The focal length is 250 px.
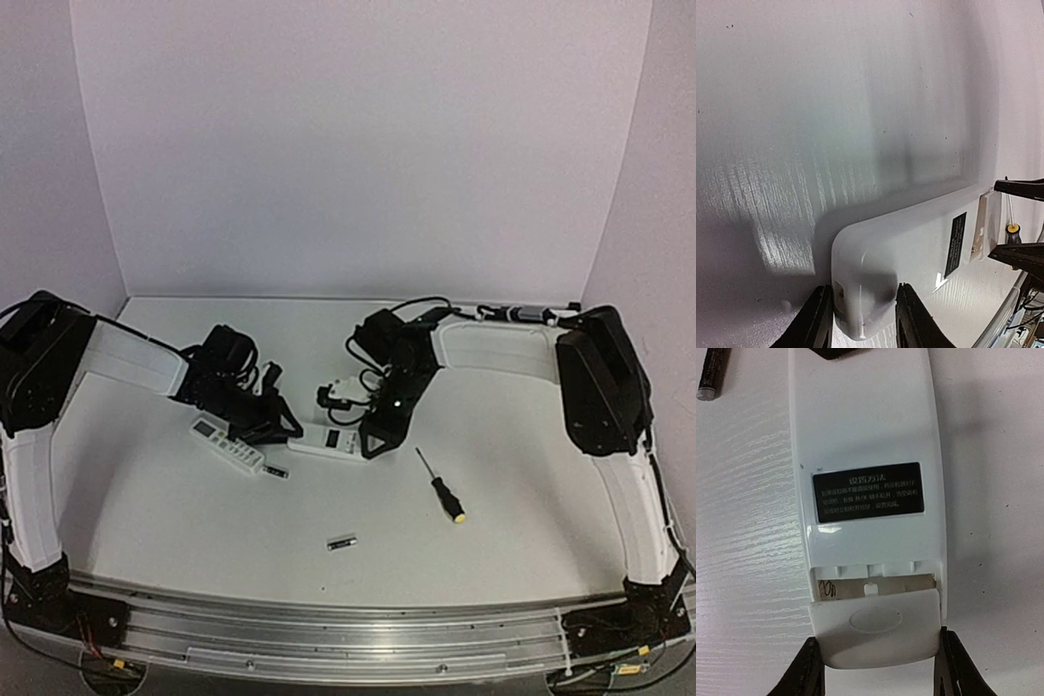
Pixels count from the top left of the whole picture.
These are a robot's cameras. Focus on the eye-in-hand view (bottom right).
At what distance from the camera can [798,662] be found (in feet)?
0.233

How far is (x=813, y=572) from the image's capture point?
0.087 m

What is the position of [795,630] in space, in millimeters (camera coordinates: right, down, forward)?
(-38, 55, 115)

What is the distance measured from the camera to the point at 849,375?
79 millimetres

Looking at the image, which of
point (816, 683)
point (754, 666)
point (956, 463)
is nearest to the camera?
point (816, 683)

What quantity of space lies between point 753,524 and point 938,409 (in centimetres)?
9.7

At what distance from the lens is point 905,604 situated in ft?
0.273

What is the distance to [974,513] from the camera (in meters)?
0.100

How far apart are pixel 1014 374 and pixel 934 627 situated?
0.379ft

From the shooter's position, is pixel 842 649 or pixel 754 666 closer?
pixel 842 649

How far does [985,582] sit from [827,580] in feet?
0.230

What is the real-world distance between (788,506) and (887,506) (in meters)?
0.048

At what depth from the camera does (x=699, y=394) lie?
0.306 ft

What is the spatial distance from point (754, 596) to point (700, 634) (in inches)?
2.42

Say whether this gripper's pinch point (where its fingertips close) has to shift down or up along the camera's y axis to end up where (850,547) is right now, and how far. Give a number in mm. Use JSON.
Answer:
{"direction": "up", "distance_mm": 44}

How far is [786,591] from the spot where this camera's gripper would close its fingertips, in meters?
0.050

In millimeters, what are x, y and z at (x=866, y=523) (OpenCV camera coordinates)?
(-1, 0, 83)

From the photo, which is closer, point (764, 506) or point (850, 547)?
point (850, 547)

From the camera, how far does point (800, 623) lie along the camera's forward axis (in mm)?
114

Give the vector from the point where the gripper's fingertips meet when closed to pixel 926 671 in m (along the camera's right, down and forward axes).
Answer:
(0.026, 0.025, 0.017)

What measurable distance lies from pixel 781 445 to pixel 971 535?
0.092 meters

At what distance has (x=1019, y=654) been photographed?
0.353 feet

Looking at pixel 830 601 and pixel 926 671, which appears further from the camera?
pixel 926 671

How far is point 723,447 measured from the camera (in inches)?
4.12

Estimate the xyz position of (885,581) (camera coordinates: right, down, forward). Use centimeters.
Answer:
(0.5, 2.1, 8.6)

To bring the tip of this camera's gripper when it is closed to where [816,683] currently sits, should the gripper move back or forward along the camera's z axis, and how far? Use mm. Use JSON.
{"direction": "back", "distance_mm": 19}

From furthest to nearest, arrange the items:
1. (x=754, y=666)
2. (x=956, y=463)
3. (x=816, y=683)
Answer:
1. (x=754, y=666)
2. (x=956, y=463)
3. (x=816, y=683)
